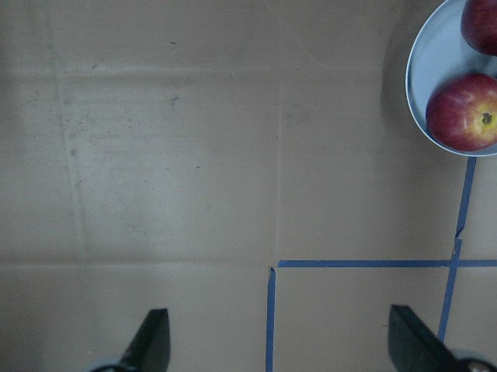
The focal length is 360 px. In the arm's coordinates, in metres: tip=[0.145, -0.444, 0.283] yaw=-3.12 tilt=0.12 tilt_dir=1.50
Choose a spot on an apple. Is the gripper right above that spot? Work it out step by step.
Apple: pixel (461, 108)
Where the gripper would land: (263, 186)
Gap right in the picture ≈ 0.192 m
Gap up in the picture ≈ 0.090 m
Picture right, in the arm's axes = (cos(yaw), sin(yaw)) = (cos(-3.12), sin(-3.12)) = (-1.000, -0.022)
Picture up, in the arm's axes = (-sin(yaw), cos(yaw)) = (0.022, -1.000)
Move = gap right · picture right + gap up · picture up = 0.192 · (-1.000, -0.022) + 0.090 · (0.022, -1.000) = (-0.190, -0.094) m
Goal = tip + move = (0.145, -0.444) + (-0.190, -0.094) = (-0.045, -0.538) m
Distance to move = √((-0.190)² + (-0.094)²) = 0.212 m
Lined up (within 0.02 m)? 0.212 ≥ 0.02, so no
